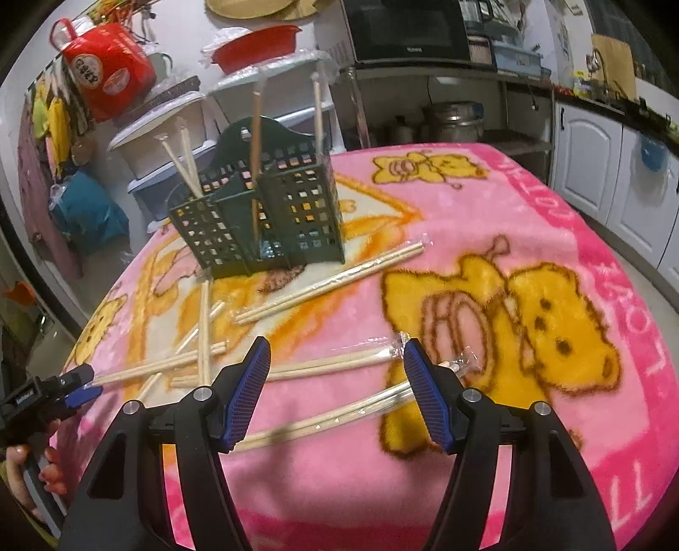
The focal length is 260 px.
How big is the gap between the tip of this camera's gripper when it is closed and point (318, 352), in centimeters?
6.8

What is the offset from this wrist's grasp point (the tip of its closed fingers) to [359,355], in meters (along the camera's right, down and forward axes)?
(0.015, 0.019, 0.053)

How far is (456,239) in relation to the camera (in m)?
0.248

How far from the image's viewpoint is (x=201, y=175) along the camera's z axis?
0.273m

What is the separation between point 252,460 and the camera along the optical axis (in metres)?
0.135

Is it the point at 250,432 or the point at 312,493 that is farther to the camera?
the point at 250,432

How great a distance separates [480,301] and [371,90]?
1.127 m

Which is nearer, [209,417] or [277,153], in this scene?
[209,417]

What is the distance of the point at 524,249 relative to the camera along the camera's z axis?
0.216 meters

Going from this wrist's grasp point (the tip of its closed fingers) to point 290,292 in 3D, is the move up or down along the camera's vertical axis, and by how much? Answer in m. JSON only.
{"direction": "up", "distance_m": 0.023}

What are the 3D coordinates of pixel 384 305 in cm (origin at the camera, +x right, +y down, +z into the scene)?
(3.9, 2.2, 21.3)

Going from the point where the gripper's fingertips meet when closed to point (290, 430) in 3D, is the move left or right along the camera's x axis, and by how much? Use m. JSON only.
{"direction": "left", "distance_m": 0.031}

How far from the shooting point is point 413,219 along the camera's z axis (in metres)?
0.300

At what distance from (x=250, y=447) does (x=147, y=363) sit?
0.164 metres

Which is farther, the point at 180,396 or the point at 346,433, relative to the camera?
the point at 180,396

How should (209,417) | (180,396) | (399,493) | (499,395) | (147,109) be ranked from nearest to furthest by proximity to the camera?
1. (209,417)
2. (399,493)
3. (499,395)
4. (180,396)
5. (147,109)

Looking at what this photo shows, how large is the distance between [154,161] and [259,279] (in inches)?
26.47

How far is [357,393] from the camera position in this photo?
161 mm

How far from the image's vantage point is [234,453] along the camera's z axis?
13.9cm

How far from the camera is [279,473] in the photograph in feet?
0.414

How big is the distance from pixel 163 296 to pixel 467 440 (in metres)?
0.367

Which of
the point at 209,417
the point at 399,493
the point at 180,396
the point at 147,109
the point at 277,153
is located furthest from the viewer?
the point at 147,109

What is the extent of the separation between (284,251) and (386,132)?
93.5 cm

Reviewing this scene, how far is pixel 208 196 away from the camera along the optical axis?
0.220 m

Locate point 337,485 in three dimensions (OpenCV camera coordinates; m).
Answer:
(0.000, 0.120, 0.116)

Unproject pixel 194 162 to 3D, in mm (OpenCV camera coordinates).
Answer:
(-174, -142, 262)

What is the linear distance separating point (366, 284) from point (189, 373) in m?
0.183
